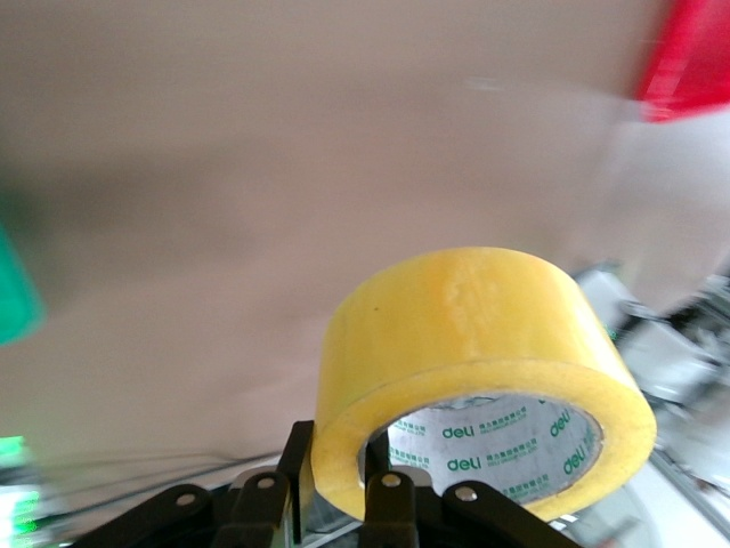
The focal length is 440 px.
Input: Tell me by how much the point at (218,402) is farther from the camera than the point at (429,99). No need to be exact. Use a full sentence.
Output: The depth gap between the point at (429,99) and the farther point at (218,402) is 136 mm.
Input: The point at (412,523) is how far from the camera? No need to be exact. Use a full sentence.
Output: From the lens, the point at (412,523) is about 96 mm away.
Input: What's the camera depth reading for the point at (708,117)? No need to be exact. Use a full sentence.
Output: The point at (708,117) is at a depth of 780 mm.
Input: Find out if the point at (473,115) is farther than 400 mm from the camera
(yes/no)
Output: yes
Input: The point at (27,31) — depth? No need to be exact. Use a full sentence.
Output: Seen from the camera, the point at (27,31) lies at a depth of 308 mm.
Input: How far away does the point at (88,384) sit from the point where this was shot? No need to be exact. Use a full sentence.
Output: Seen from the camera, the point at (88,384) lies at a depth of 507 mm.
